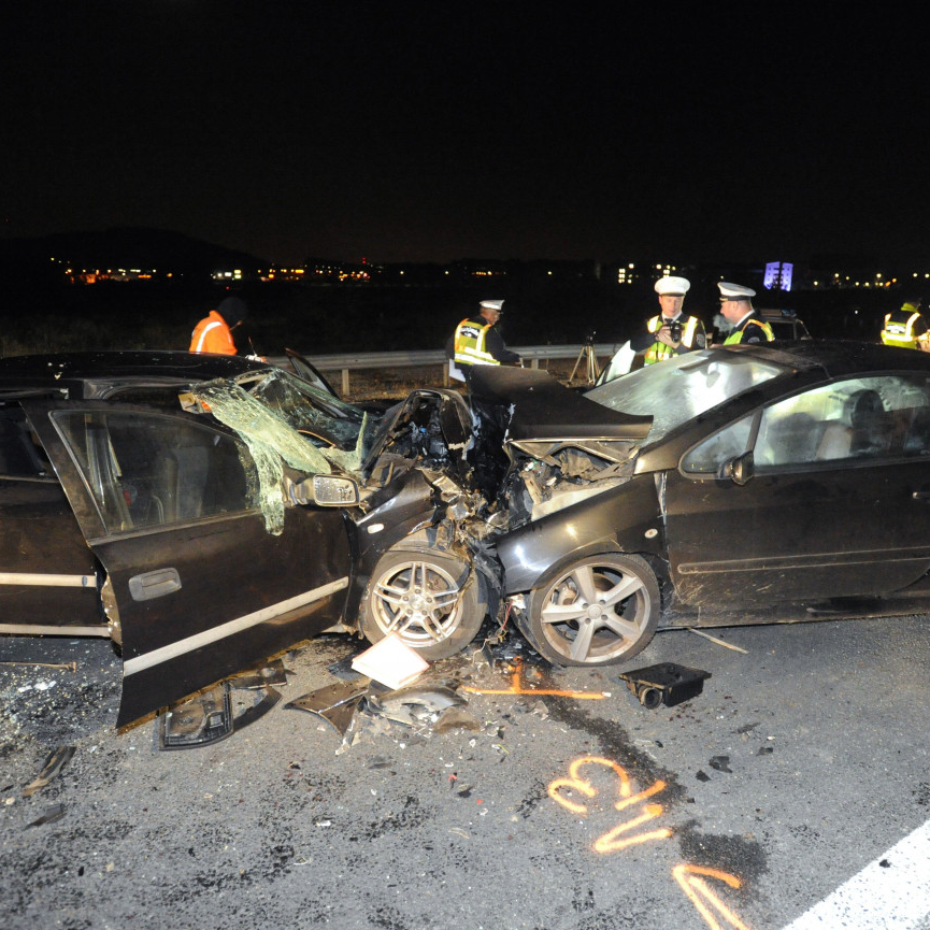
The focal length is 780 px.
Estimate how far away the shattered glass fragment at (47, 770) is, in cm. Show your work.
Edge pixels: (69, 745), (29, 796)
Actual span ≈ 24.9 cm
Span in the image = sqrt((69 - 29)^2 + (796 - 745)^2) = 65 px
Depth = focal length * actual span / span in the image = 780 * 24.9 / 65 = 298.8 cm
